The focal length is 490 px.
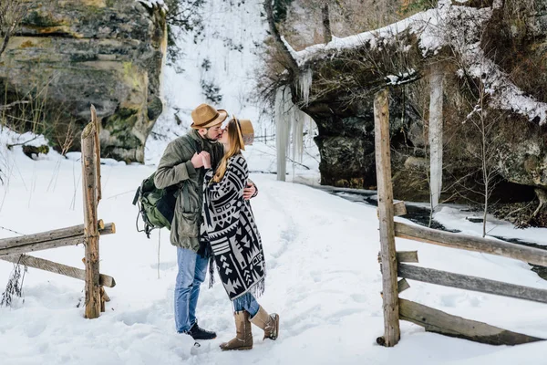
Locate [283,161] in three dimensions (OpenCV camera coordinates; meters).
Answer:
(0.33, -0.71, 17.05)

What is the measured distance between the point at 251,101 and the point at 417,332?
27002mm

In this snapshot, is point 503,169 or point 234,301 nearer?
point 234,301

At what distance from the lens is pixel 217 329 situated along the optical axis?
186 inches

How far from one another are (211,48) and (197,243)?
31485mm

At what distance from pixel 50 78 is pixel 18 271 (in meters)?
10.0

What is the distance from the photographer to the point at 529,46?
10938 millimetres

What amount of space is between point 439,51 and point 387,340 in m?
9.63

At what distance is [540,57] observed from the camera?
35.2 feet

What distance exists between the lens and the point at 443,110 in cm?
1205

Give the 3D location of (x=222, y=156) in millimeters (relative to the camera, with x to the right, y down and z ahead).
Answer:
(-433, -222, 4219)

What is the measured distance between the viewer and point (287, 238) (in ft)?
29.0

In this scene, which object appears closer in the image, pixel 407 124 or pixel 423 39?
pixel 423 39

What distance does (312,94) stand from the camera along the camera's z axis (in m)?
15.9

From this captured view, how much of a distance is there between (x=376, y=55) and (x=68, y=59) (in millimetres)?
8518

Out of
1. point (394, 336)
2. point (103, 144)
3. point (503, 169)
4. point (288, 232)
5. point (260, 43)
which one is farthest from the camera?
point (260, 43)

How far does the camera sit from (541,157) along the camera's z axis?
11086mm

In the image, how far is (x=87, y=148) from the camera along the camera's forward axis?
177 inches

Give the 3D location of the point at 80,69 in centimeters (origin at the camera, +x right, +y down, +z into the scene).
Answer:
(-540, -316, 1383)

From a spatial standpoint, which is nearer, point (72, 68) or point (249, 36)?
point (72, 68)

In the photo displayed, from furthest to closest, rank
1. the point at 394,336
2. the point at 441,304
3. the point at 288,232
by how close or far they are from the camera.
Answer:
1. the point at 288,232
2. the point at 441,304
3. the point at 394,336

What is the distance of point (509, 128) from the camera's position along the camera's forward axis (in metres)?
11.2

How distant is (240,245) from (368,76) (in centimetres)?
1128
